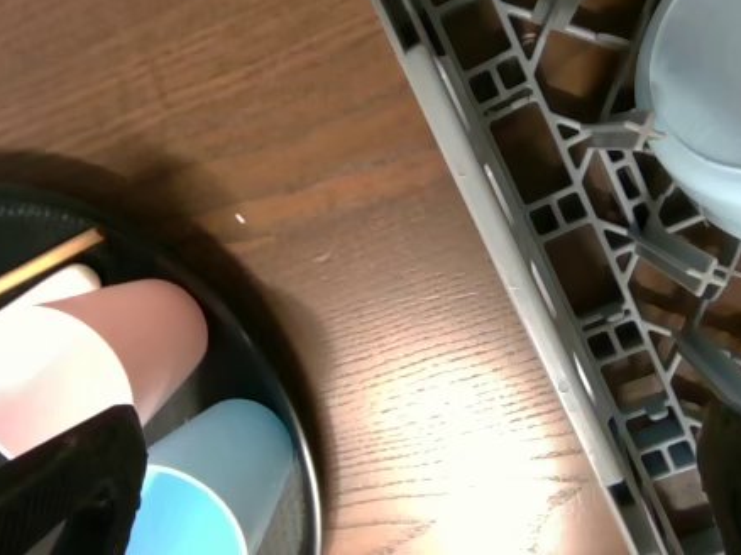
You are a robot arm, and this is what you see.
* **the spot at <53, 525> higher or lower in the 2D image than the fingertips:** lower
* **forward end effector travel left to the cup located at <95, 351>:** 11.4 centimetres
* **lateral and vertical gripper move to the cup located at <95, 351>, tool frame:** left: 13.5 centimetres and down: 6.1 centimetres
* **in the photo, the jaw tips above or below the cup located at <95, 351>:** below
